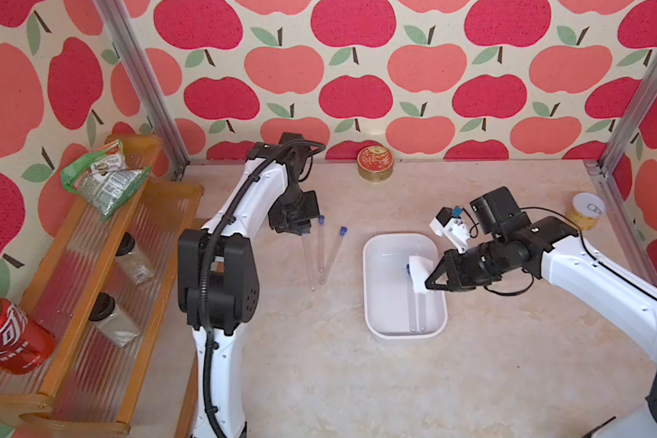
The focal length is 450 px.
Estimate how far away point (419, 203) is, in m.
1.148
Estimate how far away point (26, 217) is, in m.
0.706
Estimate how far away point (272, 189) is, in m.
0.687
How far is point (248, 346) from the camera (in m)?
0.905
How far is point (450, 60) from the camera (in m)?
1.037
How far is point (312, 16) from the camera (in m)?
0.964
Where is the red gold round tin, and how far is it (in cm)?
(375, 162), 117.7 cm
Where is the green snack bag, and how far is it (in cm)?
(102, 177), 74.4 cm
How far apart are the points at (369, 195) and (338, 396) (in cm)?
50.5
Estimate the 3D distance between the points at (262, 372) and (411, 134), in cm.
68.9
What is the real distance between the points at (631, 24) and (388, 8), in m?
0.531
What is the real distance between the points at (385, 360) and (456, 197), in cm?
46.3
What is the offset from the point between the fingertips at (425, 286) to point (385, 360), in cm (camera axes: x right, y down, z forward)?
-7.2, 16.0, 7.2
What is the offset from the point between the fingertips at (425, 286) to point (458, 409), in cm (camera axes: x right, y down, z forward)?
6.2, 23.2, 1.8
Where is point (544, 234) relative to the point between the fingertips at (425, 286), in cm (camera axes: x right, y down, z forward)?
13.9, -10.9, -20.0
